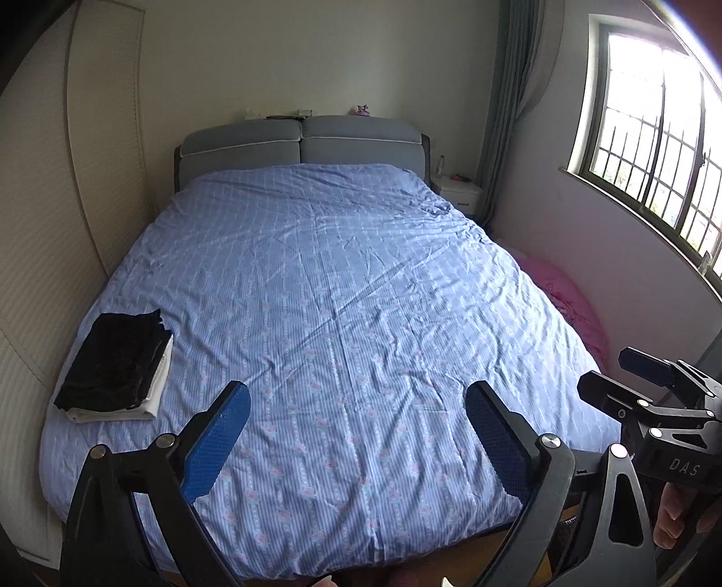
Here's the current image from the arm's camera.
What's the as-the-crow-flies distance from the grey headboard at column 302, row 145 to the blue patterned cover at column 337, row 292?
They're about 140 centimeters apart.
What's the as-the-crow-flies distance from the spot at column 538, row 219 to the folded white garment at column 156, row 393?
They're about 225 centimeters apart.
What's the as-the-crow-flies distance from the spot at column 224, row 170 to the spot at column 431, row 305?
They're about 162 centimeters apart.
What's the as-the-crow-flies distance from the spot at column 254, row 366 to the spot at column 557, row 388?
They're about 77 centimeters apart.
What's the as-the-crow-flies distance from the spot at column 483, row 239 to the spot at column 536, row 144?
They're about 119 centimeters apart.
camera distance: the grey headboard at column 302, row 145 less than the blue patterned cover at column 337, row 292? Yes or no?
no
